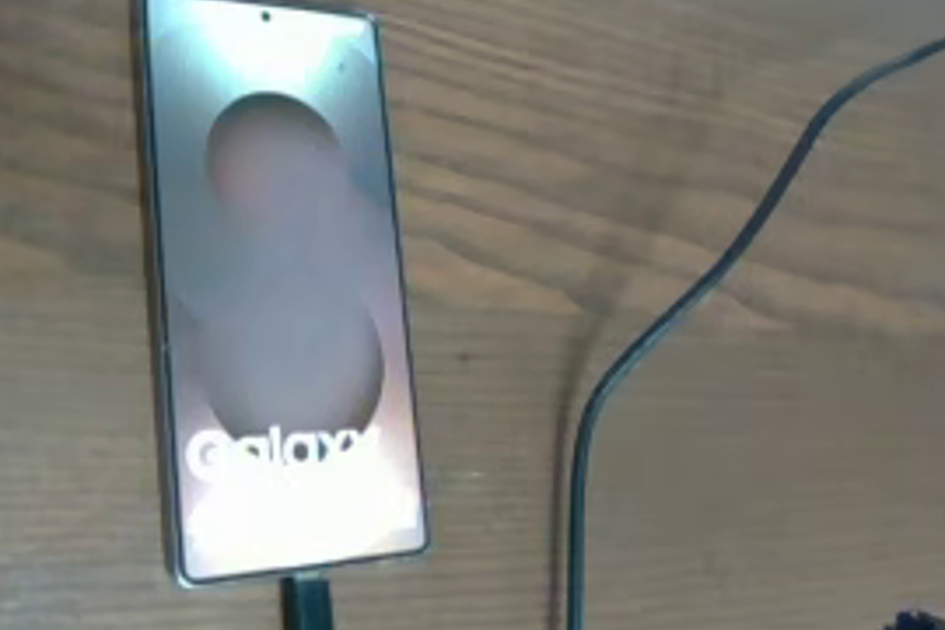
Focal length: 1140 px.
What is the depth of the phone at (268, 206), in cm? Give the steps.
Actual size ~ 16.0 cm
Opposite edges: (250, 3), (301, 567)
Apparent size = sqrt((301 - 250)**2 + (567 - 3)**2) = 566 px
Depth = focal length * actual size / apparent size = 1140 * 16.0 / 566 = 32.2 cm
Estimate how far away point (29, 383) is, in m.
0.286
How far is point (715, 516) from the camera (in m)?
0.398
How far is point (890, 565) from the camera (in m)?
0.441
